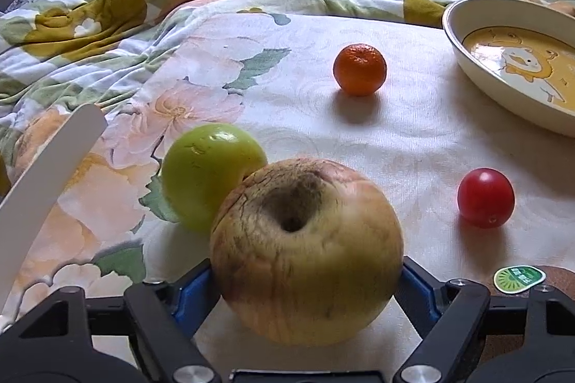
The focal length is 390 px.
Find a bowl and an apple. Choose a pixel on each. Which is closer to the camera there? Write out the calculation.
Bowl: at (540, 62), depth ≈ 28.7 cm
Apple: at (305, 241), depth ≈ 11.8 cm
Comparison: 11.8 < 28.7
Closer to the camera: apple
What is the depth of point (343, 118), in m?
0.25
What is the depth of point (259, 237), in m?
0.12
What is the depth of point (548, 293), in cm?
8.6
